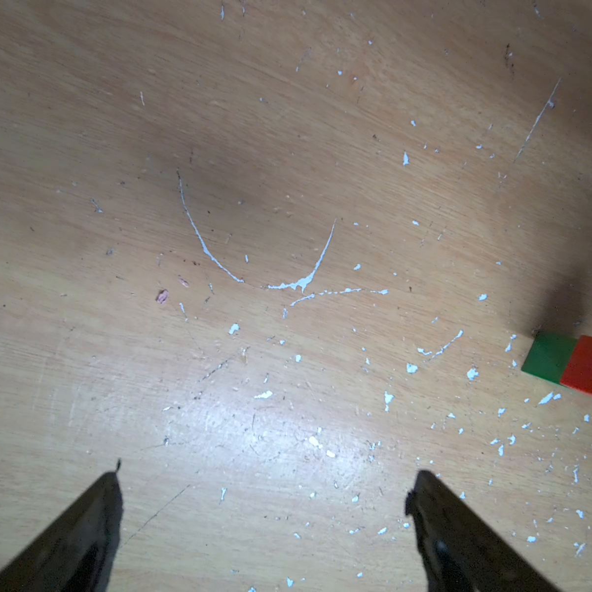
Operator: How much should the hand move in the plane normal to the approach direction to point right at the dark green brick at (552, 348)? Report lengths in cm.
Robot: It's 21.3 centimetres right and 4.9 centimetres down in the gripper's frame.
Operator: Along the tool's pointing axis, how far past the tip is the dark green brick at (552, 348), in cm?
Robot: Still 13.4 centimetres.
